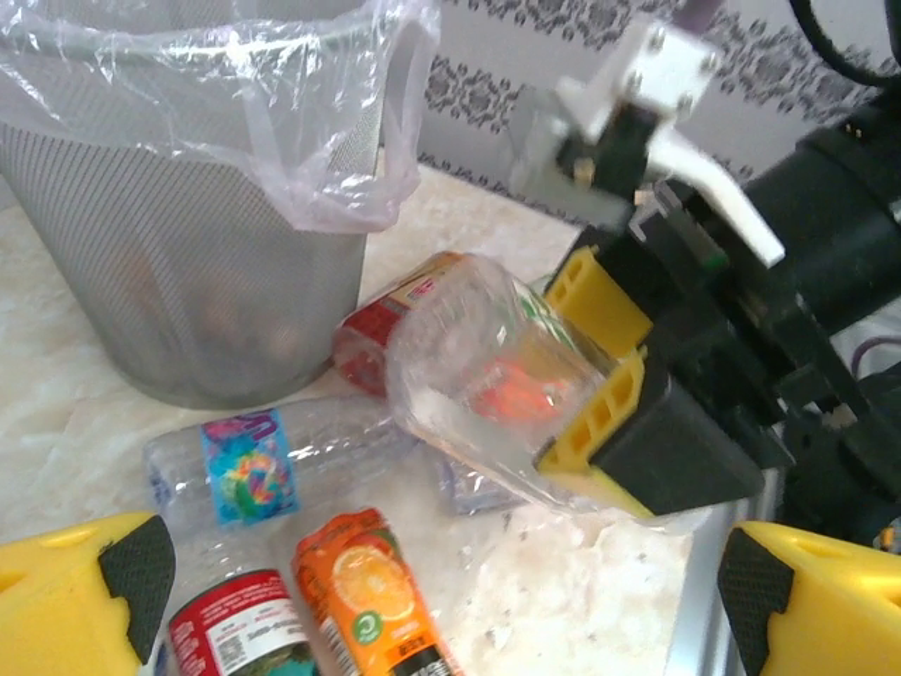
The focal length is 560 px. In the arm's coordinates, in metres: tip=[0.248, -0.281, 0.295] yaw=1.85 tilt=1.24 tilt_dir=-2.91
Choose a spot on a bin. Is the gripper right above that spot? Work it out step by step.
Bin: pixel (169, 254)
Spot straight below the gripper: below the picture
Error right in the picture ≈ -0.140 m
Error up in the picture ≈ 0.211 m
Picture right, in the arm's axes = (cos(yaw), sin(yaw)) = (cos(1.85), sin(1.85)) = (-0.276, 0.961)
Picture up, in the arm's axes = (-sin(yaw), cos(yaw)) = (-0.961, -0.276)
Move = error right × picture right + error up × picture up = -0.140 × (-0.276, 0.961) + 0.211 × (-0.961, -0.276) = (-0.164, -0.193) m
Goal = tip + move = (0.248, -0.281) + (-0.164, -0.193) = (0.084, -0.474) m
Length of the move = √((-0.164)² + (-0.193)²) = 0.253 m
Lined up (within 0.02 m)? 0.253 ≥ 0.02, so no
